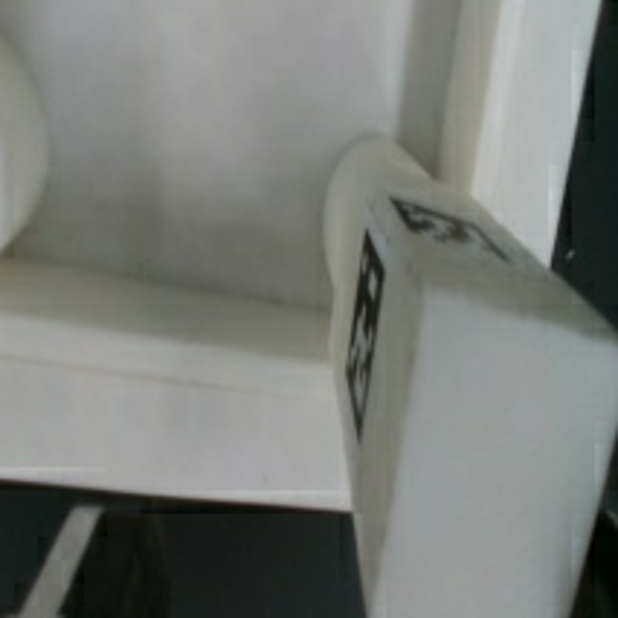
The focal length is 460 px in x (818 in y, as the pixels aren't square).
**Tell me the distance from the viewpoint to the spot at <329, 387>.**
13 cm

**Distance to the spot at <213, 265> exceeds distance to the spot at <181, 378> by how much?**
2 cm

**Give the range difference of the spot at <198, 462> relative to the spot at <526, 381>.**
6 cm

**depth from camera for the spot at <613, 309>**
17 cm

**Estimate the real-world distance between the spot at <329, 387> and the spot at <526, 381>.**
7 cm

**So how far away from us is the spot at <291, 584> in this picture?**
18 cm

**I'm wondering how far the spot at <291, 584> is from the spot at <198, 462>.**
6 cm

